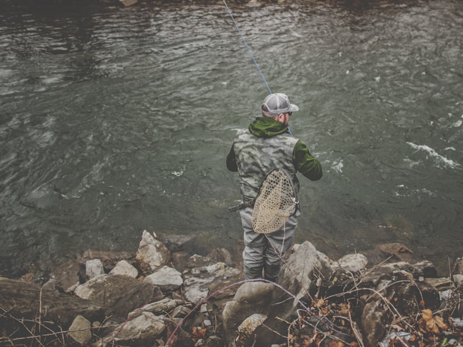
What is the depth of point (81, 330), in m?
3.30
